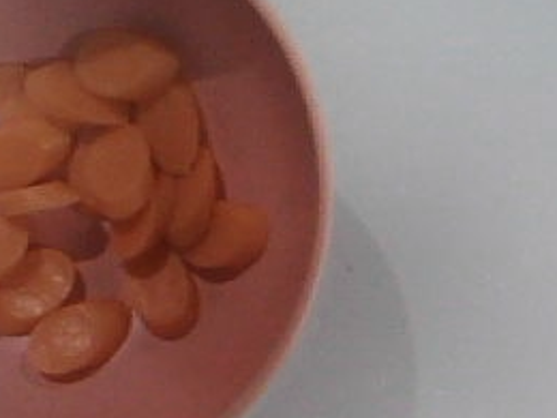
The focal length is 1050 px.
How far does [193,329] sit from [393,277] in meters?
0.054

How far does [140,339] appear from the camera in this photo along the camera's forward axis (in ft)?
0.860

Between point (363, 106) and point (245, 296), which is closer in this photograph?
point (245, 296)

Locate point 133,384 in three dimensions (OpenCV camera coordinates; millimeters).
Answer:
(-35, 43, 253)

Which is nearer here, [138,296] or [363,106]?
[138,296]

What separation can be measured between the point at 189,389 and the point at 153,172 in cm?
5.5

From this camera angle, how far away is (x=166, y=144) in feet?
0.860

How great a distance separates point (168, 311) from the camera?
258 millimetres

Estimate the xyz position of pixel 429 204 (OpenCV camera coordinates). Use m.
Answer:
(0.040, -0.001, 0.276)

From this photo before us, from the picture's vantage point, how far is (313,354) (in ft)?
0.887

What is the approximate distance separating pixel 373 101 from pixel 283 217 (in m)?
0.051

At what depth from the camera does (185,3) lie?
0.825 ft

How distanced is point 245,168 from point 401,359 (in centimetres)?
6.4

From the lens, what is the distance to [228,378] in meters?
0.236

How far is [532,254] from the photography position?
273 millimetres

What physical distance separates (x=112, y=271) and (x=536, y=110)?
0.119m

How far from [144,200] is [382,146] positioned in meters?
0.066

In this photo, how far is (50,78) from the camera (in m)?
0.267

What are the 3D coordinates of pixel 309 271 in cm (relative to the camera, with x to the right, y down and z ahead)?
(0.7, 1.4, 22.7)

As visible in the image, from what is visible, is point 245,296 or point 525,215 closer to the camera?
point 245,296

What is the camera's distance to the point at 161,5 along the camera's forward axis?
0.255 m
